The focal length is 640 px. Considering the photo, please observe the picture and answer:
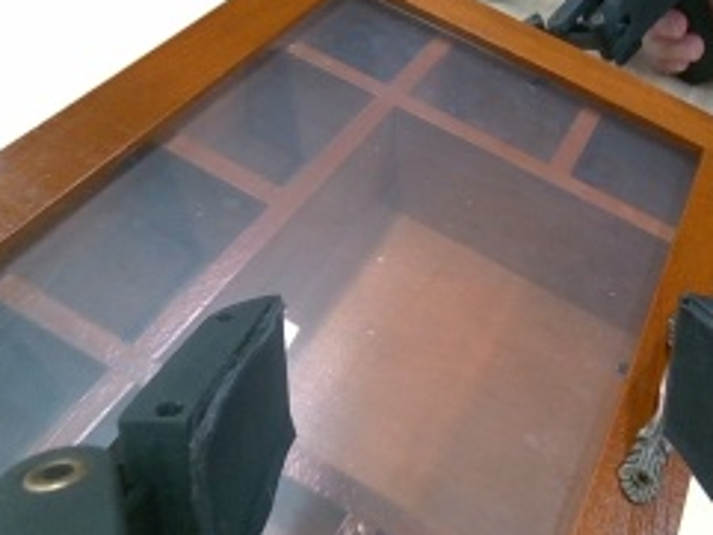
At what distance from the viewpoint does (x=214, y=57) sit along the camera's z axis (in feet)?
0.769

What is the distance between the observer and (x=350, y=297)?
186mm

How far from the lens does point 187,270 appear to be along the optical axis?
18.2 centimetres

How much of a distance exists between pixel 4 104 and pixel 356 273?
0.174 metres

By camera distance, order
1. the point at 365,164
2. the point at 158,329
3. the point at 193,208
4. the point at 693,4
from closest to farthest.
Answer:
the point at 158,329 → the point at 193,208 → the point at 365,164 → the point at 693,4

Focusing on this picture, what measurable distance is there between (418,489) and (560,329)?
0.069m

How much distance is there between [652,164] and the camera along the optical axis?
0.239 metres

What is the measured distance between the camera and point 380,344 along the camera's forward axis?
0.177 m

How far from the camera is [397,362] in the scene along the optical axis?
17.5 cm

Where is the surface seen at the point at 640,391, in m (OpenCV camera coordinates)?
(0.078, 0.034, 0.168)

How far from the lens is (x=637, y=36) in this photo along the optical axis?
293 millimetres

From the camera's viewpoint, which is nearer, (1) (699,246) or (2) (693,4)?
(1) (699,246)

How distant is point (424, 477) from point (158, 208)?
0.353 feet

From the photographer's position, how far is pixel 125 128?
206 mm

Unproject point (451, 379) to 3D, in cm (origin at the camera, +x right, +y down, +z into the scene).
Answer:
(2.6, 3.1, 17.3)

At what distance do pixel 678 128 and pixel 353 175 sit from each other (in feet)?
0.445

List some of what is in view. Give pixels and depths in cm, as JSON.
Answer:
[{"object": "wooden box", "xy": [87, 137], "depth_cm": 20.1}]

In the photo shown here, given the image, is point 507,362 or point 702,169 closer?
point 507,362
